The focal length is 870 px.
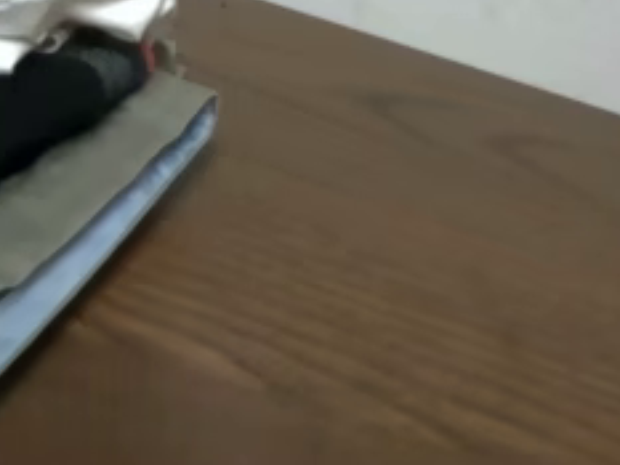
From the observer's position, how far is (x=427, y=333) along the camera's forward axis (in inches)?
14.69

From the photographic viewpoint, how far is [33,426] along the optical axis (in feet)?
0.967

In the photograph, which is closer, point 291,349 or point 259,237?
point 291,349

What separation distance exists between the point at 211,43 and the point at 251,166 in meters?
0.130

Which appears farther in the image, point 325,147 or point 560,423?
point 325,147

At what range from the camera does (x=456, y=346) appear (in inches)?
14.61

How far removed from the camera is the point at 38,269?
0.998 feet

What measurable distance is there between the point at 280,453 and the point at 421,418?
6.0 cm

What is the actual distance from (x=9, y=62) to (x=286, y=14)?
317mm

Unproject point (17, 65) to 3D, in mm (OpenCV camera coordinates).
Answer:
(-105, -61, 320)

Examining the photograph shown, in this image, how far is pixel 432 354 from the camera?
0.363 m

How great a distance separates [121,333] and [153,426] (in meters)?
0.044

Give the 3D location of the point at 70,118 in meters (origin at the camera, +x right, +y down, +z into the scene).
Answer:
(-0.090, -0.044, 0.337)

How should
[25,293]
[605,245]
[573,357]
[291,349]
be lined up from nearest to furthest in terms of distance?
[25,293], [291,349], [573,357], [605,245]

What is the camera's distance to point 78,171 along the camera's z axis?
344mm

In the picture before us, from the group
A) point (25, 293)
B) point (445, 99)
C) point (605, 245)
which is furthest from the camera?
point (445, 99)

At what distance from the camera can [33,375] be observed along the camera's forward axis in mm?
310

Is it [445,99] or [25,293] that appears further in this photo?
[445,99]

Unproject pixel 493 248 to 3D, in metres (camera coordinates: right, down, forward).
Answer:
(0.094, 0.008, 0.436)

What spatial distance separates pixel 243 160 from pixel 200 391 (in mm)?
155

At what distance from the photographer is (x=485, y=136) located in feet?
1.737

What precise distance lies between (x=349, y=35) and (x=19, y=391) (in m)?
0.375

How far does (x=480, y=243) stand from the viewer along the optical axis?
1.436ft
